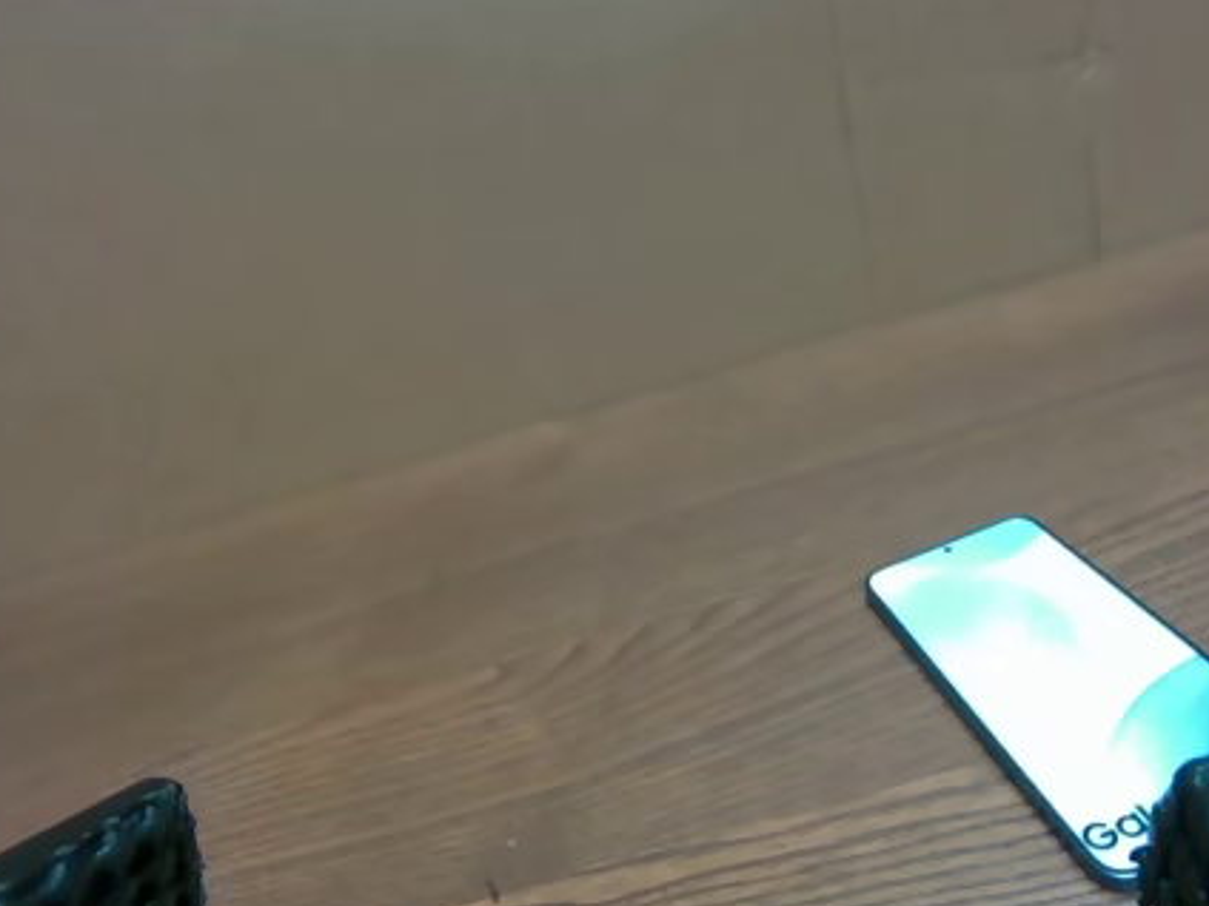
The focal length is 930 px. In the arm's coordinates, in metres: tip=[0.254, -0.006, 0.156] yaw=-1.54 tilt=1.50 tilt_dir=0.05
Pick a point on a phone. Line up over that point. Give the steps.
Phone: pixel (1084, 688)
Spot straight below the gripper: below the picture
Gap right in the picture ~ 0.103 m
Gap up in the picture ~ 0.162 m
Picture right, in the arm's axes = (cos(yaw), sin(yaw)) = (cos(-1.54), sin(-1.54)) = (0.031, -1.000)
Picture up, in the arm's axes = (-sin(yaw), cos(yaw)) = (1.000, 0.031)
Move = gap right * picture right + gap up * picture up = 0.103 * (0.031, -1.000) + 0.162 * (1.000, 0.031) = (0.165, -0.098) m
Goal = tip + move = (0.254, -0.006) + (0.165, -0.098) = (0.419, -0.104) m
Distance to move = sqrt(0.165**2 + (-0.098)**2) = 0.192 m
Already lined up (within 0.02 m)? 0.192 >= 0.02, so no
